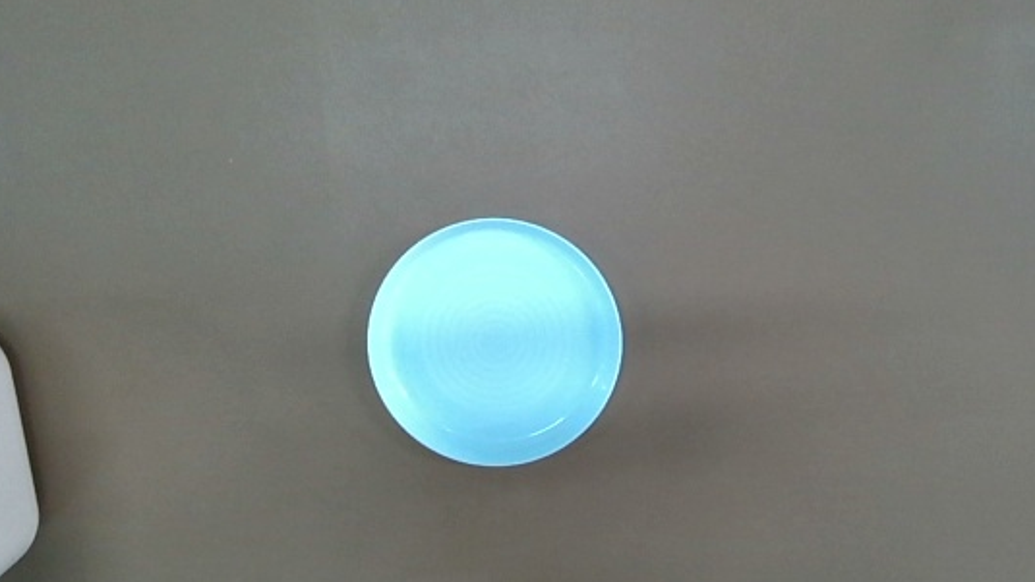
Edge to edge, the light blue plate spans 7 in.
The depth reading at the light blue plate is 22 in.
